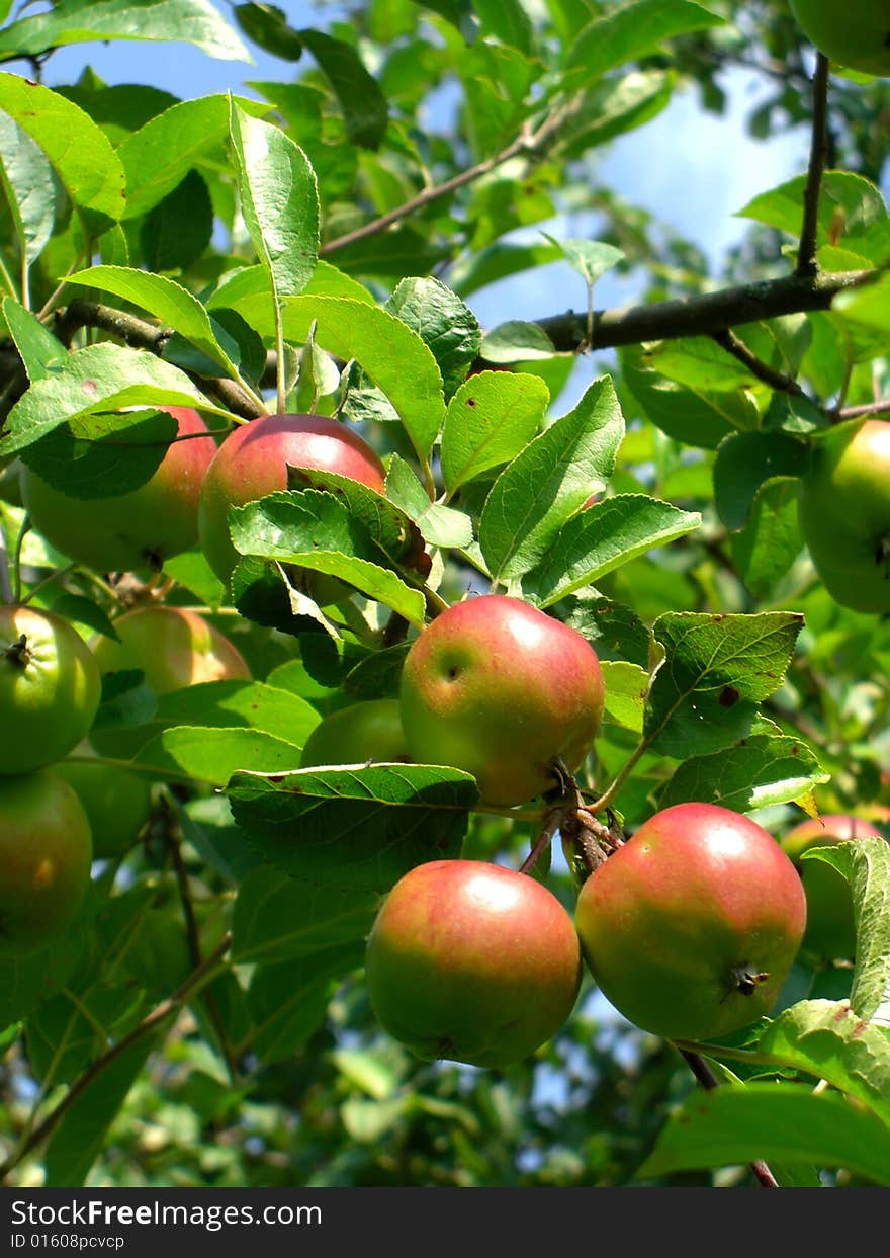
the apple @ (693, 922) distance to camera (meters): 0.511
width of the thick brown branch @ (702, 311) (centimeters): 1.6
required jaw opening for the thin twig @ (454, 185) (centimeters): 0.6
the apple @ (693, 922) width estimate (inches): 2.4
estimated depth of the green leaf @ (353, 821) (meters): 0.559
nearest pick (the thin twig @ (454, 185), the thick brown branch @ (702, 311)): thick brown branch
